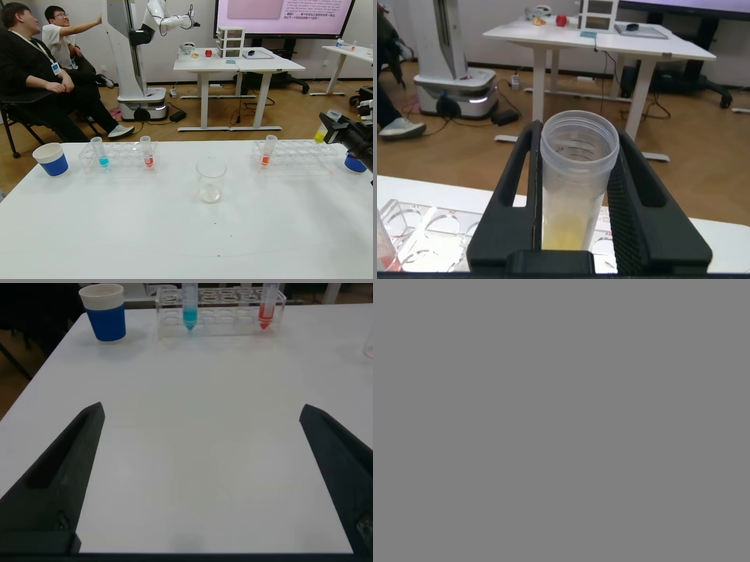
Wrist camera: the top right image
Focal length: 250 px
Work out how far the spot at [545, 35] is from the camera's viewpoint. Roughly 139.1 cm.
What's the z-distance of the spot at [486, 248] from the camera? Roughly 8.4 cm.
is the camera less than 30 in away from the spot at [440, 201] Yes.
